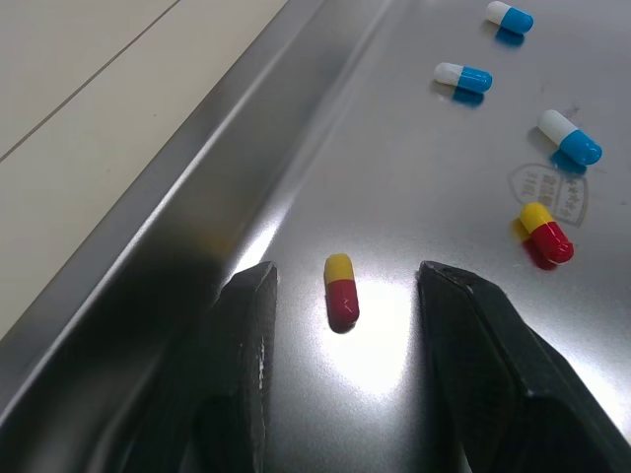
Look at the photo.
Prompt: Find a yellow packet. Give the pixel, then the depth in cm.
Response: I can't spot any yellow packet.

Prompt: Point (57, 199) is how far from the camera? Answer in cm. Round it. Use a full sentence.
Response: From the lens, point (57, 199) is about 11 cm away.

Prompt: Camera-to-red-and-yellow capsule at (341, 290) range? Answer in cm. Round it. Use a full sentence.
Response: The red-and-yellow capsule at (341, 290) lies at roughly 10 cm from the camera.

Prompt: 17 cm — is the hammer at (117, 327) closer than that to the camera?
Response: This image doesn't seem to have a hammer in it.

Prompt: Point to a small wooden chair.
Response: This photo doesn't show any small wooden chair.

